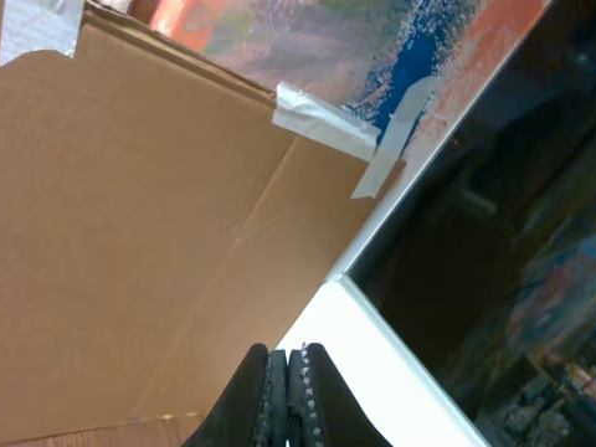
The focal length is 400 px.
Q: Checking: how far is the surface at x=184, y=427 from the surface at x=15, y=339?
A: 388 millimetres.
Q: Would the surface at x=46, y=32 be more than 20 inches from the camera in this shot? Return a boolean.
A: False
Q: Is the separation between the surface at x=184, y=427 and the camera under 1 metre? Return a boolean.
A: True
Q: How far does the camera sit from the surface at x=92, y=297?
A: 487 millimetres.
